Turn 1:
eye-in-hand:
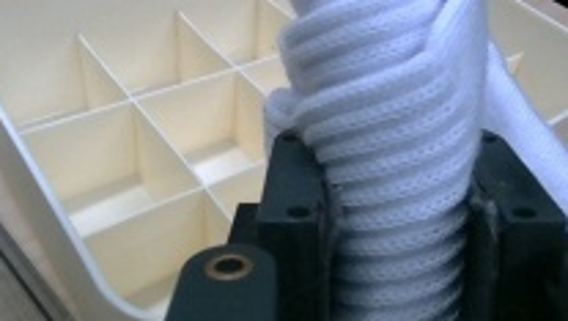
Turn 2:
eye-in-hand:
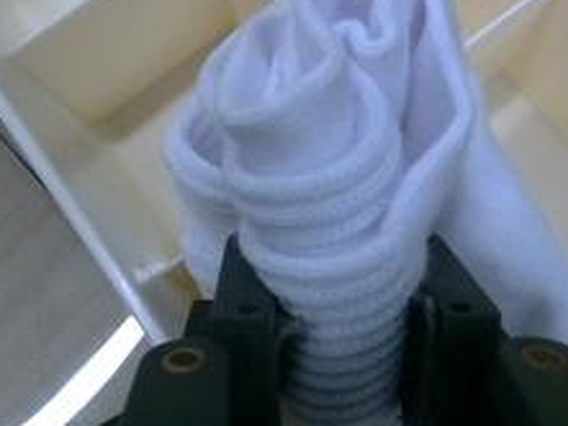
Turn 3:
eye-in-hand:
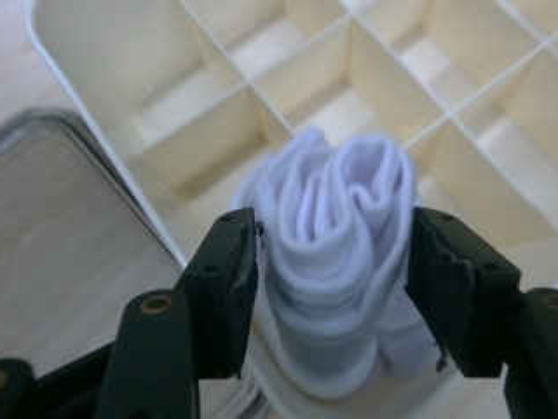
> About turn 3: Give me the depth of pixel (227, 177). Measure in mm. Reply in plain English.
Seen from the camera, pixel (227, 177) lies at a depth of 201 mm.
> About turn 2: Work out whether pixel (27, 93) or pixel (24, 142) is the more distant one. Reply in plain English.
Measured from the camera, the farther of pixel (27, 93) and pixel (24, 142) is pixel (27, 93).
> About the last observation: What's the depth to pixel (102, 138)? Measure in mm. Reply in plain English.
The distance from the camera to pixel (102, 138) is 127 mm.
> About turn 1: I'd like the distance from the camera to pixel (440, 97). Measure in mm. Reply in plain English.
From the lens, pixel (440, 97) is about 82 mm away.
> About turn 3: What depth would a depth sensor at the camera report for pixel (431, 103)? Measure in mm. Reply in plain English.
The photo places pixel (431, 103) at a depth of 155 mm.
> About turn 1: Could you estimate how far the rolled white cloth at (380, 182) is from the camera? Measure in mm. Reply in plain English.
The range from the camera to the rolled white cloth at (380, 182) is 83 mm.
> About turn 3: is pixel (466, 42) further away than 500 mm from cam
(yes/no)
No
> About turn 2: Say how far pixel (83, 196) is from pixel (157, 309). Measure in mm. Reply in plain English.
The vector from pixel (83, 196) to pixel (157, 309) has a length of 27 mm.
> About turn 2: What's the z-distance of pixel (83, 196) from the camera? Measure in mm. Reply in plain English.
Looking through the camera, pixel (83, 196) is about 101 mm away.
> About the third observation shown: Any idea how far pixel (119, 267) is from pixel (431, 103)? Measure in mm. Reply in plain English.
The actual distance between pixel (119, 267) and pixel (431, 103) is close to 167 mm.
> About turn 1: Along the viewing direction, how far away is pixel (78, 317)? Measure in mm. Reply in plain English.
Pixel (78, 317) is at a depth of 249 mm.
